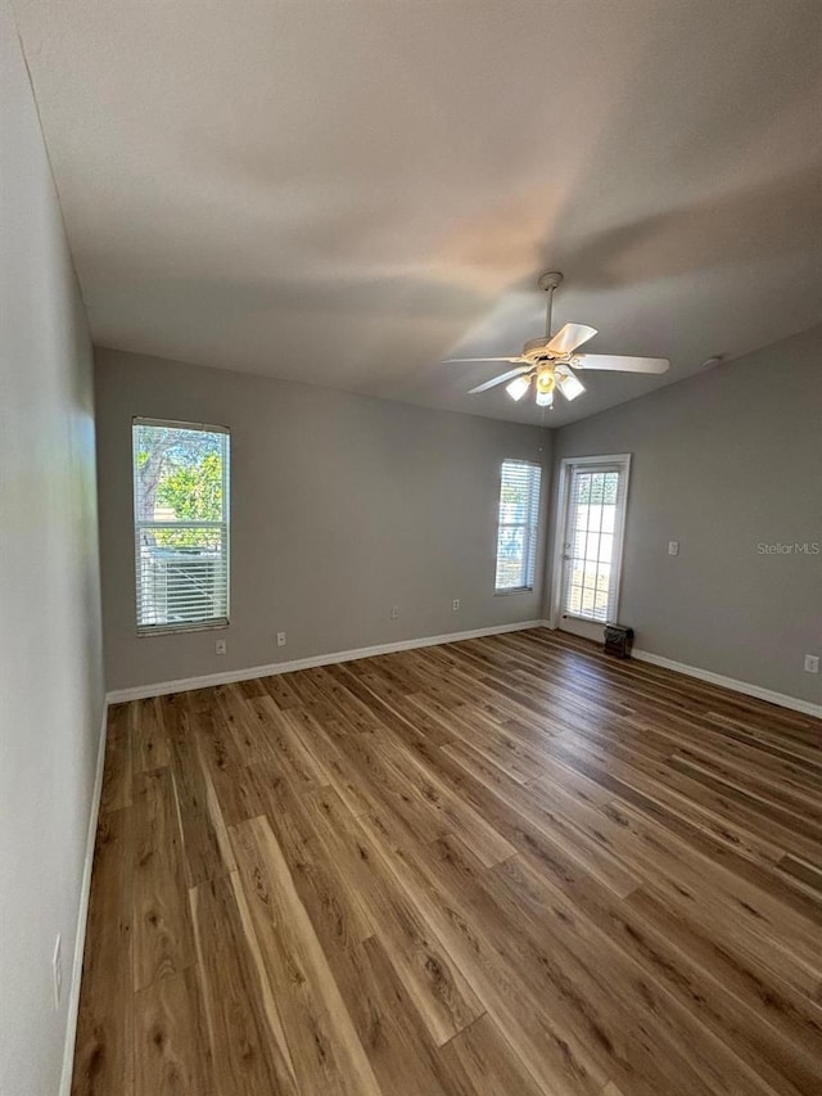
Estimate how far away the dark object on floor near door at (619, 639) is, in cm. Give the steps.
Edges: (618, 624), (618, 658)
Real size ≈ 36.0 cm
Size in the image = 658 - 624 = 34 px
Focal length ≈ 450 px
Distance from the camera = focal length × real size / size in the image = 450 × 36.0 / 34 = 476.5 cm
